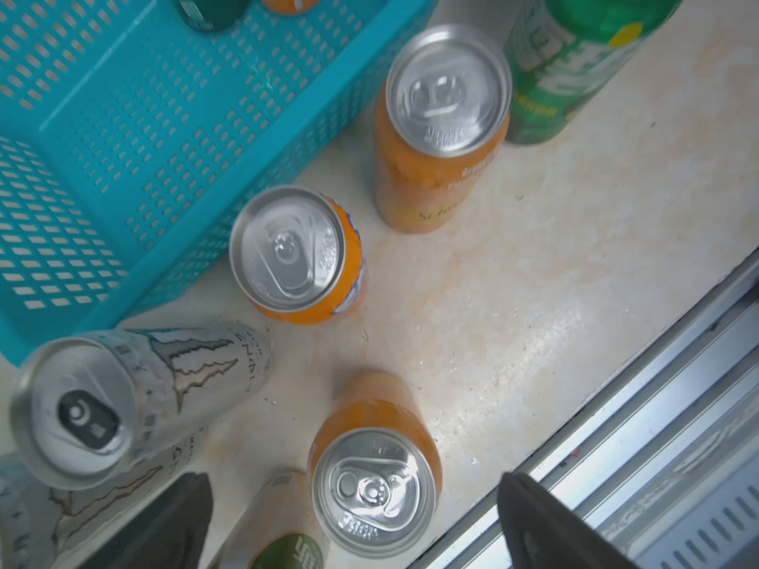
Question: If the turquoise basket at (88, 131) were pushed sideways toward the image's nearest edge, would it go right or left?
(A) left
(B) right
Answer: A

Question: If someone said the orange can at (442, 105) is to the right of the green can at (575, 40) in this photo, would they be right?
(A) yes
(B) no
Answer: B

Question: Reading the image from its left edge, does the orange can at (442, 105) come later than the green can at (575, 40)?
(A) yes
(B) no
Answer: B

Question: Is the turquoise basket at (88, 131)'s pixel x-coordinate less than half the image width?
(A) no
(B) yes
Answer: B

